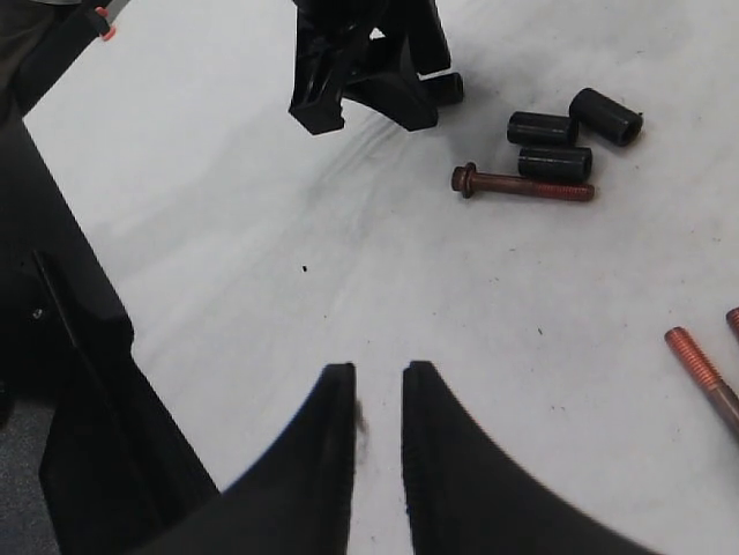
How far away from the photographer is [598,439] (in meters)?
0.241

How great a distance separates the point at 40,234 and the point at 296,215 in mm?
267

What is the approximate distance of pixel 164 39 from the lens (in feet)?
1.772

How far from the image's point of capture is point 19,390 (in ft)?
1.331

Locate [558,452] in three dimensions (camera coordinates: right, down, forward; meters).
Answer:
(0.075, 0.087, 0.246)

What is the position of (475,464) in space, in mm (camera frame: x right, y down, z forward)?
(13, 31, 84)

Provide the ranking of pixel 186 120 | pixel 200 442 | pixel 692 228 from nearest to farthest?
pixel 692 228 → pixel 200 442 → pixel 186 120

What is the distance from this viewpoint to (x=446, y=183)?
33.2 cm

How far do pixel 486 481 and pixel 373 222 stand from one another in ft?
0.880

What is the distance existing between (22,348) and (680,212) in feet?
1.429

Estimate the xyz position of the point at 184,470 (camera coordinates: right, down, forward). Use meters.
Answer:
(-0.114, 0.125, 0.326)

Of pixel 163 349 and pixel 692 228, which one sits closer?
pixel 692 228

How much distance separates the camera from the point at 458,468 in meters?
0.083

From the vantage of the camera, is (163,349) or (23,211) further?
(23,211)

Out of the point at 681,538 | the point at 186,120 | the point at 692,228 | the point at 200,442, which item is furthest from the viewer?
the point at 186,120

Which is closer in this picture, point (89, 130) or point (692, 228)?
point (692, 228)

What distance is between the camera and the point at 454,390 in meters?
0.277

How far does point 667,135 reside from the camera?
0.285 metres

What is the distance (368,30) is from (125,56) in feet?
1.269

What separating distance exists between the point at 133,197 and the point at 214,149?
0.081 metres

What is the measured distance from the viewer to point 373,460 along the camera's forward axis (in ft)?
0.919

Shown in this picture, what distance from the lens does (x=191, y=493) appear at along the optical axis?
31.6cm

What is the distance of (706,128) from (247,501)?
28.3cm
